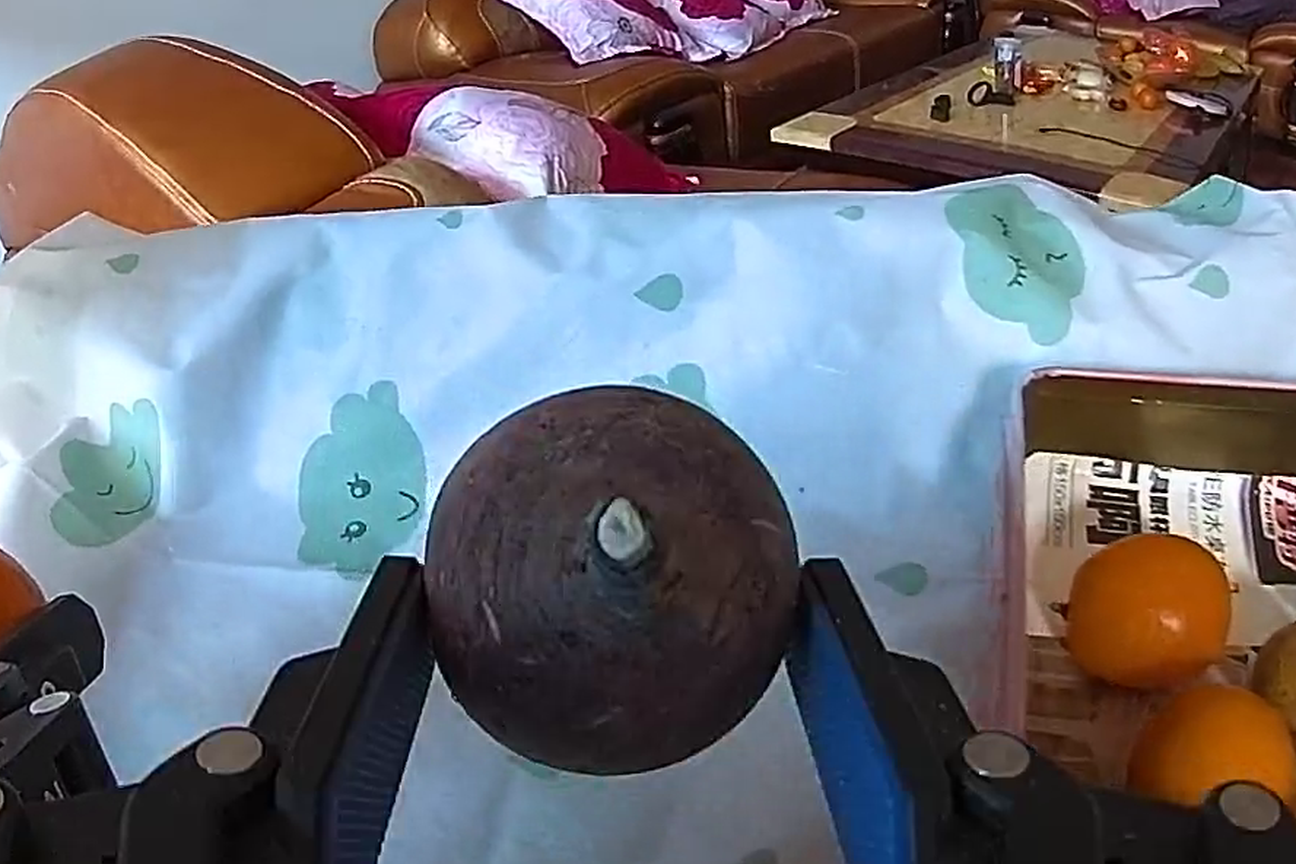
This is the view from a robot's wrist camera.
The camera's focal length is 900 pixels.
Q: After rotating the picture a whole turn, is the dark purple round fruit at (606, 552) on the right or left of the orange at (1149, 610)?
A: Left
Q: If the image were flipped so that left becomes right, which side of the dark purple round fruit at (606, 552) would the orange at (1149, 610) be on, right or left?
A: Left
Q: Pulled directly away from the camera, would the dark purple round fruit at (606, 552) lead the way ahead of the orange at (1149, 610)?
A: No
